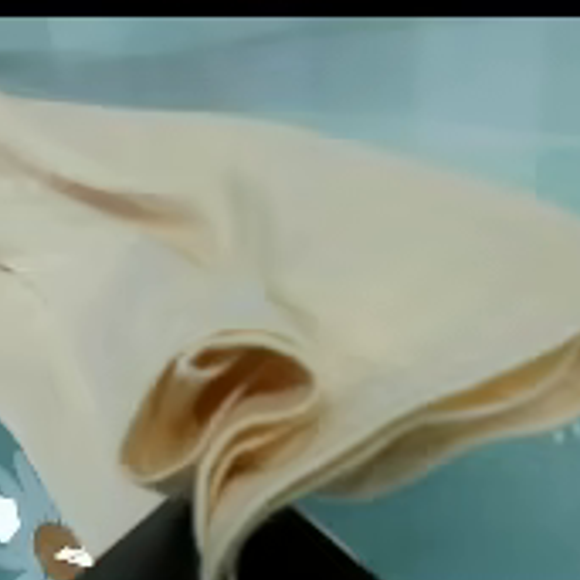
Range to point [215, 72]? 31.5 centimeters
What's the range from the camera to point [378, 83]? 28.8 centimeters
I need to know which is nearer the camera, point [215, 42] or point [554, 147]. point [554, 147]
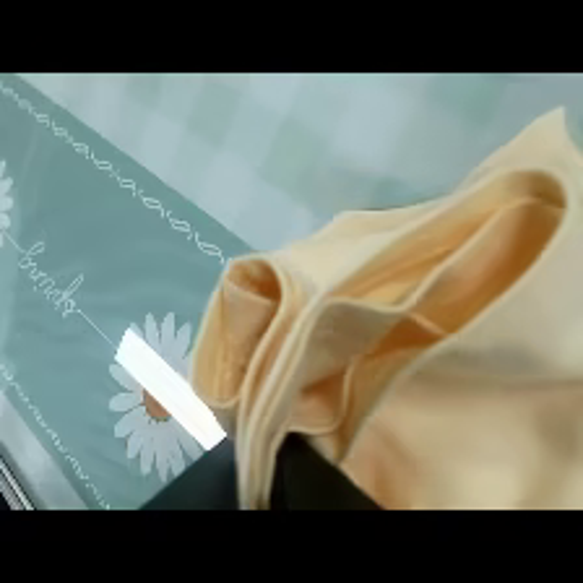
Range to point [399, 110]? 33.6 centimeters
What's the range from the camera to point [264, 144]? 39.8 centimeters
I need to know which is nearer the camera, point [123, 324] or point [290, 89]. point [290, 89]
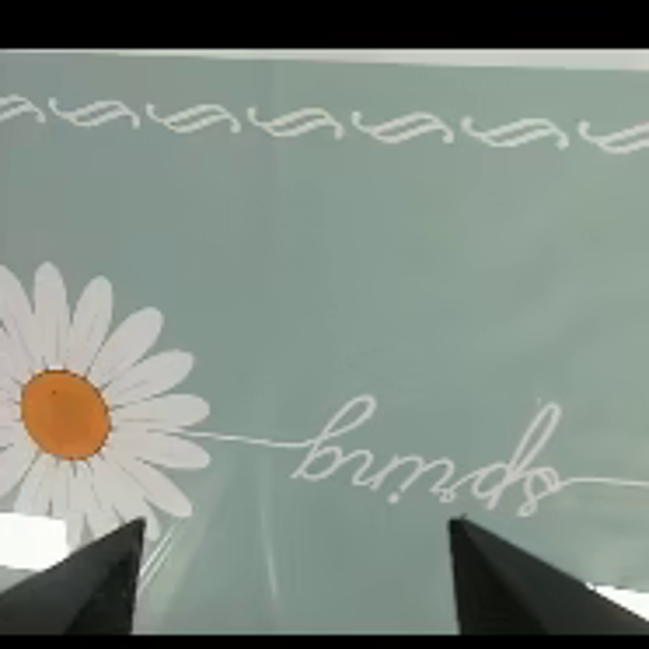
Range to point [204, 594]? 34.5 centimeters
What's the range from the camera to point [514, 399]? 29.8 centimeters
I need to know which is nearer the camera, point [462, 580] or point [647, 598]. point [462, 580]
